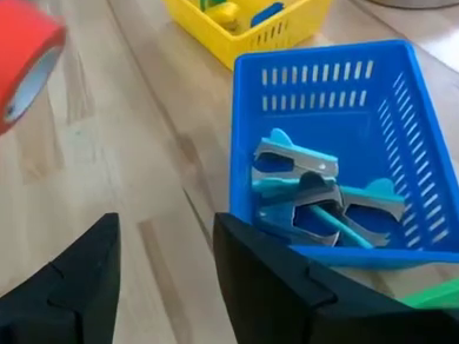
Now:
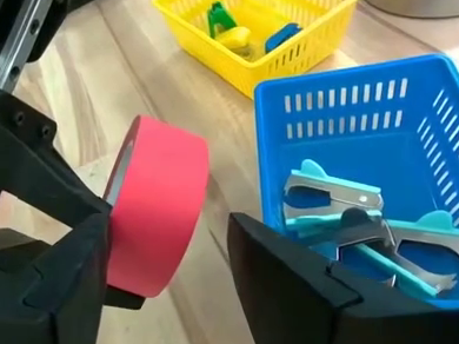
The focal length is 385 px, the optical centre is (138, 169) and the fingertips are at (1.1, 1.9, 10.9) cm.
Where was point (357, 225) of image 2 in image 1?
[312, 188]
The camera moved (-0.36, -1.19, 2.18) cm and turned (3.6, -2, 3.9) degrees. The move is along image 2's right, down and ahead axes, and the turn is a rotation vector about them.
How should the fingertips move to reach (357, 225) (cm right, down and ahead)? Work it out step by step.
Match in image 1: (312, 188)
Lens distortion: small
Without the rotation = (312, 188) rotated by (-3.6, 2, -3.9) degrees = (331, 200)
Shift in x = 331 − 357 = -26 px
Pixels from centre = 331 − 138 = 193 px
Depth = (focal length × move right − pixels from centre × move ahead) ÷ shift = (385 × (-0.36) − 193 × 2.18) ÷ (-26) = (-138.6 − 420.74) ÷ (-26) = -559.34 ÷ (-26) = 21.5 cm
Right of the camera = (x − centre x) × depth ÷ focal length = (357 − 138) × 21.5 ÷ 385 = 12.2 cm
Down from the camera = (y − centre y) × depth ÷ focal length = (225 − 169) × 21.5 ÷ 385 = 3.1 cm
From the fingertips = (right, down, depth) − fingertips = (12.2, 3.1, 21.5) − (1.1, 1.9, 10.9) = (11.1, 1.2, 10.6) cm
Between the fingers? no
